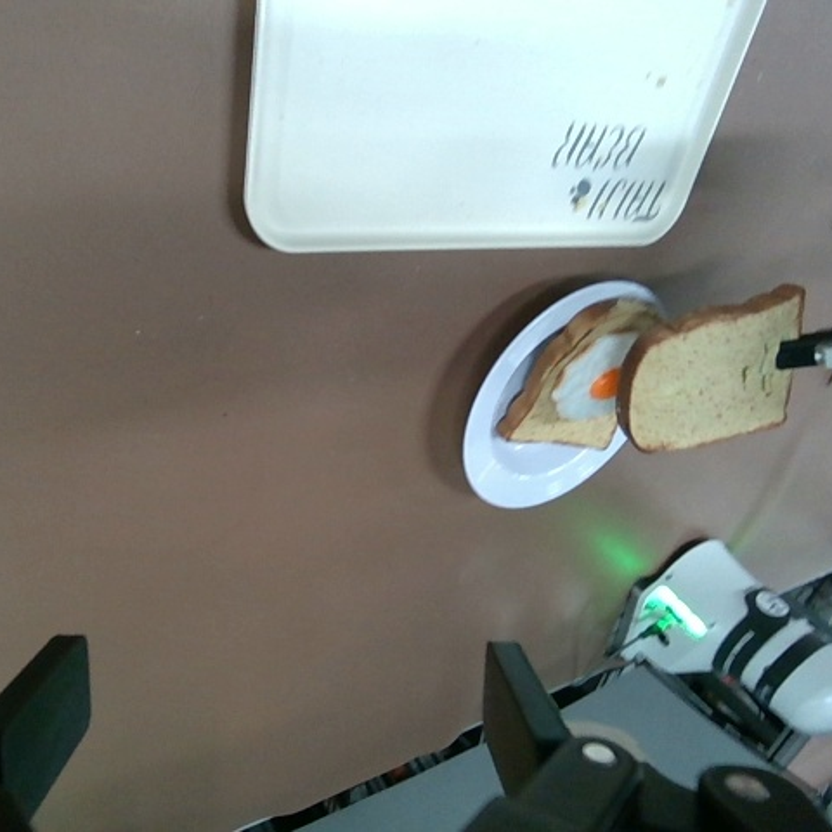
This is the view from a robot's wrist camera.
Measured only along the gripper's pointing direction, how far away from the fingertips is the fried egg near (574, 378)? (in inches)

15.0 in forward.

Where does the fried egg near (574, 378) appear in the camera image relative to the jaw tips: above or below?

Above.

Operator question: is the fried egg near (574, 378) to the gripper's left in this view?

no

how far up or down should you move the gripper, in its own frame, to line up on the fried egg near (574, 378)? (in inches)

2.6 in up.

